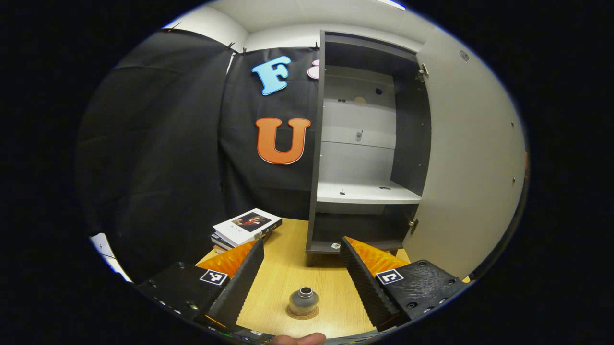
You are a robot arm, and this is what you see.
[INFO] less depth (the spot at x=220, y=72 vs the tabletop at x=288, y=268): The tabletop at x=288, y=268
[INFO] estimated depth of the open cabinet at x=364, y=143: 59 centimetres
[INFO] distance camera to the spot at x=415, y=229: 35 centimetres
[INFO] depth order the spot at x=355, y=235 vs the spot at x=201, y=181 - farther: The spot at x=201, y=181
